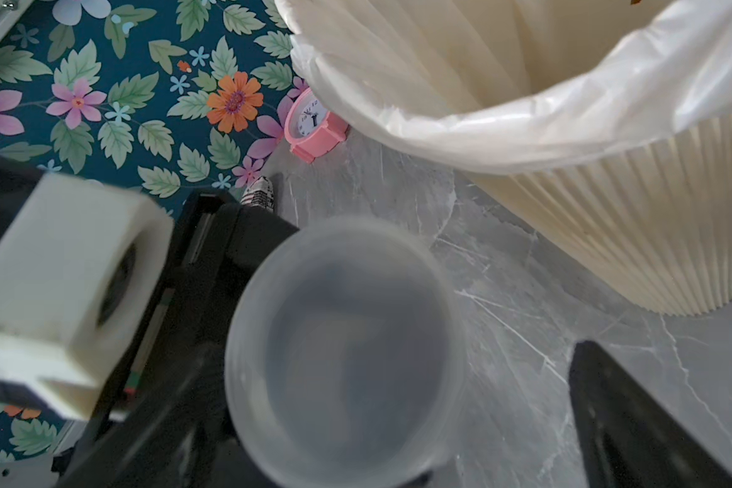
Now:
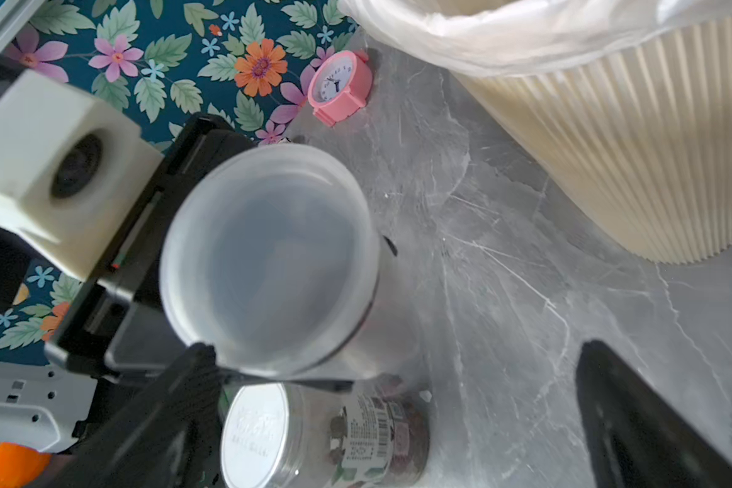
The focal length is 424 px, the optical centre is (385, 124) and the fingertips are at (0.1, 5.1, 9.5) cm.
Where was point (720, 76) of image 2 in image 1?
out of view
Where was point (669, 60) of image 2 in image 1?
[681, 149]
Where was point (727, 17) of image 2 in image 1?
out of view
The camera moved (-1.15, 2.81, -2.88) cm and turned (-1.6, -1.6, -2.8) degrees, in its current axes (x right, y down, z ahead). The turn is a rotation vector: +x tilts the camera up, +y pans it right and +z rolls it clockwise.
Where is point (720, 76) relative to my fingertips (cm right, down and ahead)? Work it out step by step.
In image 1: out of view, so can't triangulate
Estimated depth ≈ 15.8 cm
Right of the camera ≈ 12.5 cm
Down from the camera ≈ -1.6 cm
From the fingertips = (right, down, depth) − fingertips = (12.5, -1.6, 15.8) − (0.1, 5.1, 9.5) = (12.4, -6.7, 6.3) cm
Between the fingers? no
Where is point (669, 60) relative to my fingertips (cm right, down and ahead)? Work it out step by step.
In image 1: (681, 149)
Lens distortion: small
Without the rotation = (681, 149) rotated by (1.6, 1.6, 2.8) degrees = (697, 153)
Shift in y = 153 − 60 = 93 px
Pixels from centre = 153 − 124 = 29 px
Depth = (focal length × move down − pixels from centre × move ahead) / shift = (424 × 2.81 − 29 × (-2.88)) / 93 = (1191.44 − (-83.52)) / 93 = 1274.96 / 93 = 13.7 cm
Right of the camera ≈ 9.1 cm
Down from the camera ≈ -1.9 cm
From the fingertips = (right, down, depth) − fingertips = (9.1, -1.9, 13.7) − (0.1, 5.1, 9.5) = (9.0, -7.0, 4.2) cm
Between the fingers? no
